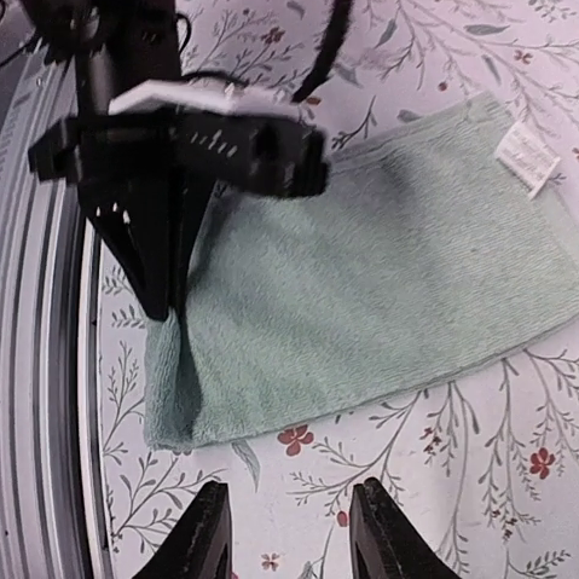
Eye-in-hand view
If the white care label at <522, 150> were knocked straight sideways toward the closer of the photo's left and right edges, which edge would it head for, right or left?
right
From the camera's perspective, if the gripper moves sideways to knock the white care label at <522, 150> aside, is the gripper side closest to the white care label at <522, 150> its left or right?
right
